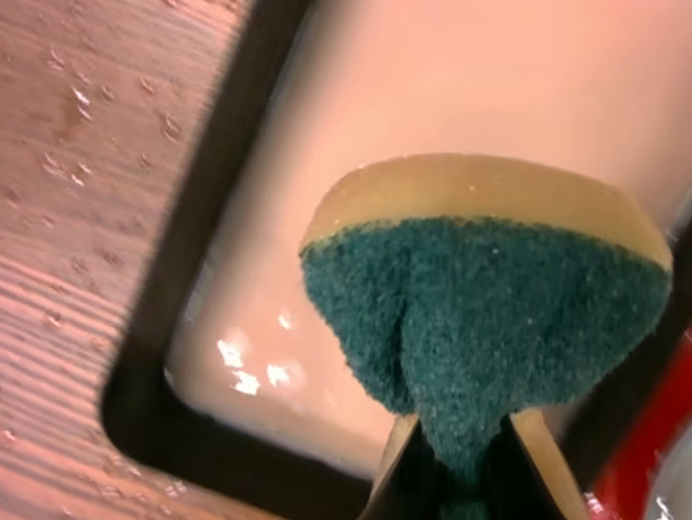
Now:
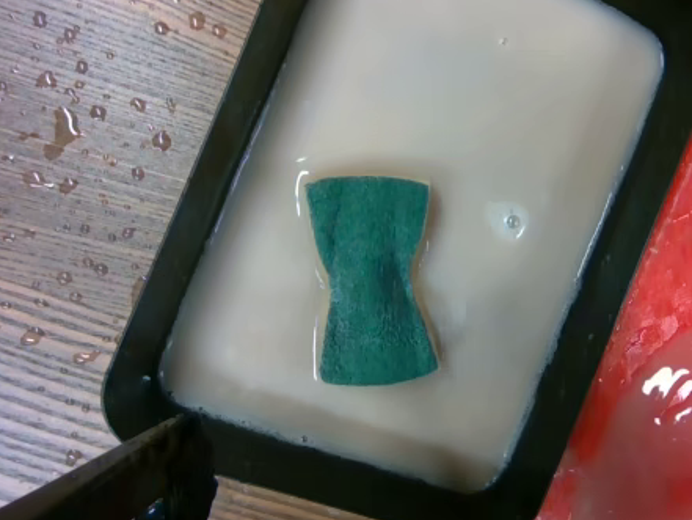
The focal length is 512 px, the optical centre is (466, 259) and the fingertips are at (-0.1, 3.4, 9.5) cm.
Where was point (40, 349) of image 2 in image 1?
[61, 334]
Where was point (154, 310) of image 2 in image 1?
[154, 314]
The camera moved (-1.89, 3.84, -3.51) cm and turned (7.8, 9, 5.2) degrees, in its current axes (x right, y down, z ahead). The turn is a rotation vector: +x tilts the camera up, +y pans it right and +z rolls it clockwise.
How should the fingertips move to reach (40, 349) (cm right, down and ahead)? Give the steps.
Match in image 1: (61, 334)
Lens distortion: small
Corrected for the turn = (61, 334) rotated by (-7.8, -9, -5.2) degrees = (-96, 474)
Disparity in x = -96 - 40 = -136 px
Pixels from centre = -96 - 466 = -562 px
Depth = (focal length × move right - pixels from centre × move ahead) / disparity = (512 × (-1.89) - (-562) × (-3.51)) / (-136) = (-967.68 - 1972.62) / (-136) = -2940.3 / (-136) = 21.6 cm
Right of the camera ≈ -18.3 cm
Down from the camera ≈ 3.8 cm
Offset = (right, down, depth) - fingertips = (-18.3, 3.8, 21.6) - (-0.1, 3.4, 9.5) = (-18.2, 0.4, 12.1) cm
Is that point where the fingertips would close? no
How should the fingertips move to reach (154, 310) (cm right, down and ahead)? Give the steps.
Match in image 1: (154, 314)
Lens distortion: small
Corrected for the turn = (154, 314) rotated by (-7.8, -9, -5.2) degrees = (30, 434)
Disparity in x = 30 - 154 = -124 px
Pixels from centre = 30 - 466 = -436 px
Depth = (focal length × move right - pixels from centre × move ahead) / disparity = (512 × (-1.89) - (-436) × (-3.51)) / (-124) = (-967.68 - 1530.36) / (-124) = -2498.04 / (-124) = 20.1 cm
Right of the camera ≈ -12.4 cm
Down from the camera ≈ 2.0 cm
Offset = (right, down, depth) - fingertips = (-12.4, 2.0, 20.1) - (-0.1, 3.4, 9.5) = (-12.3, -1.4, 10.6) cm
Is that point where the fingertips would close? no
